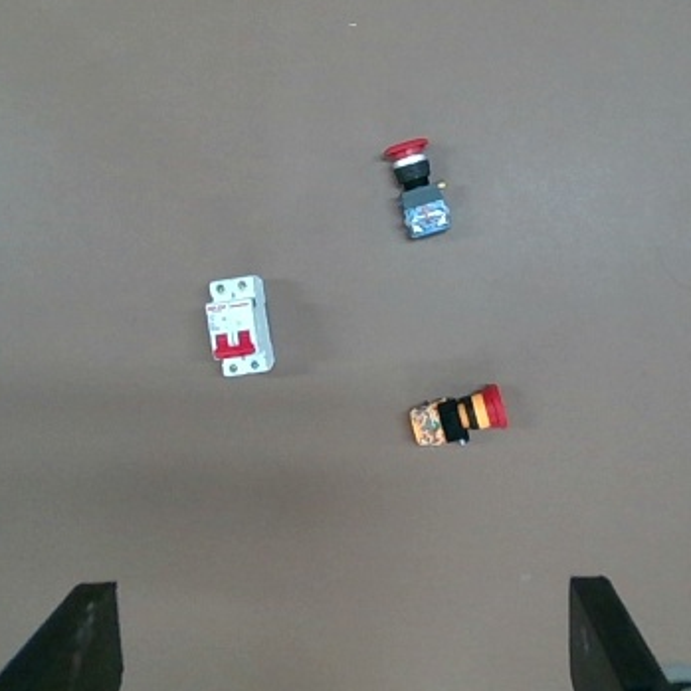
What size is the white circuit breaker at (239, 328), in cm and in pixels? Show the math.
Physical size ≈ 7.9 cm
Opposite edges: (232, 277), (246, 375)
Apparent size = √((246 - 232)² + (375 - 277)²) = 99 px
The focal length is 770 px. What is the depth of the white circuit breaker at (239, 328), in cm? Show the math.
Depth = focal length × physical size / apparent size = 770 × 7.9 / 99 = 61.4 cm
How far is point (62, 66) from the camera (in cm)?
64.5
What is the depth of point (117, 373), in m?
0.658
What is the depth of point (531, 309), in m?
0.652
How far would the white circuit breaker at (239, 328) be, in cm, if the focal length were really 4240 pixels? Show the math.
Depth = focal length × physical size / apparent size = 4240 × 7.9 / 99 = 338.3 cm
